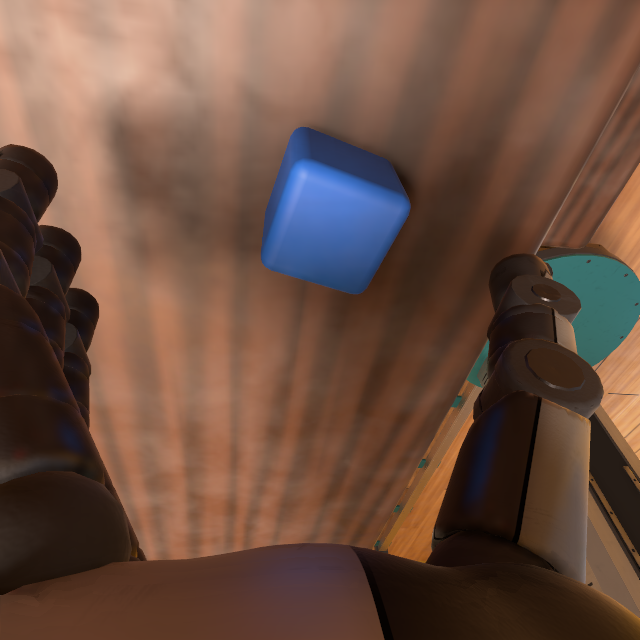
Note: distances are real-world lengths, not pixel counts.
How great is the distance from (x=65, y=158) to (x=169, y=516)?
0.29 meters

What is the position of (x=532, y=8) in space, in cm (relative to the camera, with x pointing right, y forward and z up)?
(6.6, 12.6, 9.6)

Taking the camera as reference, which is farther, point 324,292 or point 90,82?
point 324,292

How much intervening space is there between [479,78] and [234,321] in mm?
142

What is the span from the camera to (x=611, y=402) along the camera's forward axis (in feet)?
5.22

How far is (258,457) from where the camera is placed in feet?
0.93

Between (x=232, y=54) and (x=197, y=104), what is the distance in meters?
0.02

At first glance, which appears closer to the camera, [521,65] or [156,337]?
[521,65]

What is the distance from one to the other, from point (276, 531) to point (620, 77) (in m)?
0.38

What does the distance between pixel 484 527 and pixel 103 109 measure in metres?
0.16

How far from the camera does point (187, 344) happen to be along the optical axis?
21.1cm

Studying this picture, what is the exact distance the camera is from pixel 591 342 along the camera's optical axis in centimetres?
99.9

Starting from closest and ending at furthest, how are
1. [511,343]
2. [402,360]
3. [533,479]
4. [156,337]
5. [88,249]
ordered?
[533,479] → [511,343] → [88,249] → [156,337] → [402,360]

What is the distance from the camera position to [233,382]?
232mm

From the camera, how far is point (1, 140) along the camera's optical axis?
0.470 ft

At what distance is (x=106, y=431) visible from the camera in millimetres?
256

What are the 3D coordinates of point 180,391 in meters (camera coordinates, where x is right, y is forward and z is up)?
(-0.080, 0.235, -0.041)

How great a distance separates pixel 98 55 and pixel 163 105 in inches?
0.87

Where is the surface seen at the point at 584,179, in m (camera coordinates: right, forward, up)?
(0.304, 0.470, 0.161)

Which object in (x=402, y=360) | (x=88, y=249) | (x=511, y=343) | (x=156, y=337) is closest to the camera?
(x=511, y=343)

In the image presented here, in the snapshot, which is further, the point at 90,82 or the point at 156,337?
the point at 156,337

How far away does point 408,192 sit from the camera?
0.536 feet

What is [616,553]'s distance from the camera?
2.155ft
